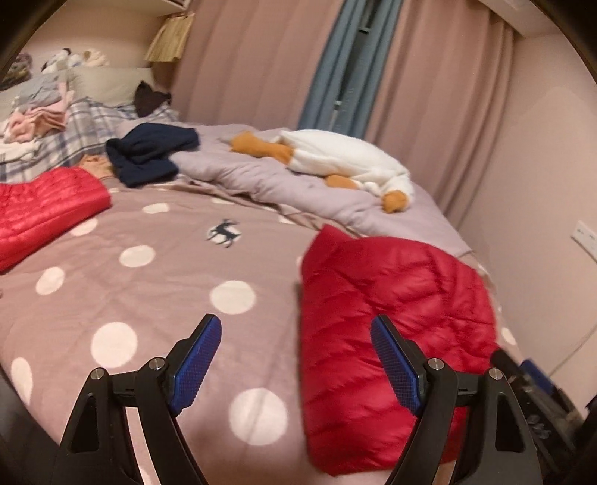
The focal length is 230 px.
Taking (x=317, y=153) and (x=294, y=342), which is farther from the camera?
(x=317, y=153)

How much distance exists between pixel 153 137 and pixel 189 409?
2.672 feet

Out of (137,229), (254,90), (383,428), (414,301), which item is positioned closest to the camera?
(383,428)

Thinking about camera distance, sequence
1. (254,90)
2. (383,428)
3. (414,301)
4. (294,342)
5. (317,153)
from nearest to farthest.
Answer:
(383,428), (414,301), (294,342), (317,153), (254,90)

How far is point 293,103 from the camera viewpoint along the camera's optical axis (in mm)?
1220

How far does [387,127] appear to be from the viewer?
1.19 metres

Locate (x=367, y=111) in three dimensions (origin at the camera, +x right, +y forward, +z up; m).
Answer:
(0.415, 1.143, 0.874)

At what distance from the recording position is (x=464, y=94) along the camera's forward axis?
93.4cm

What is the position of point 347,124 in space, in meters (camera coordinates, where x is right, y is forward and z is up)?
(0.299, 1.211, 0.804)

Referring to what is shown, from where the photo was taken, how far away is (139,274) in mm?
312

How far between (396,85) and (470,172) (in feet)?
2.54

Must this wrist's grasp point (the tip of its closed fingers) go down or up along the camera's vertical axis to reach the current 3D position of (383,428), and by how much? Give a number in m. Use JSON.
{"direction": "down", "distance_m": 0.109}

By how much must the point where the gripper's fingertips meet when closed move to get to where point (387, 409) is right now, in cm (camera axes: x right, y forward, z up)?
(7.8, 2.6, -9.8)

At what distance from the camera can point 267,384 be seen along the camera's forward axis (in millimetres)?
244

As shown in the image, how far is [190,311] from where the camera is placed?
29.6 cm

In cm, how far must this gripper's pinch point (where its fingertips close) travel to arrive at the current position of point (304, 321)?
16.3

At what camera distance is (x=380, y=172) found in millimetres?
785

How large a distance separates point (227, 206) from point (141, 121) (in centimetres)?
73.2

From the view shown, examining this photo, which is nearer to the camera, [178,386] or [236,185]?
[178,386]

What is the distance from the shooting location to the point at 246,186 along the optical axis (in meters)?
0.62

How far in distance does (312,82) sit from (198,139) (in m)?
0.85

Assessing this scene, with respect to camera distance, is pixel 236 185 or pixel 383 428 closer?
pixel 383 428

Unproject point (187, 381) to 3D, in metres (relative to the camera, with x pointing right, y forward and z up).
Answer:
(-0.040, 0.068, -0.045)

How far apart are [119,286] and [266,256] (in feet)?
0.93

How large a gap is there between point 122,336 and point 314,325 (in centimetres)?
24.8

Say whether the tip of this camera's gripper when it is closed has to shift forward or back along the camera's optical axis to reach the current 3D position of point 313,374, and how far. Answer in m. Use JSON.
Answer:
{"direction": "forward", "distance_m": 0.089}

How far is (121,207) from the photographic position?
0.44m
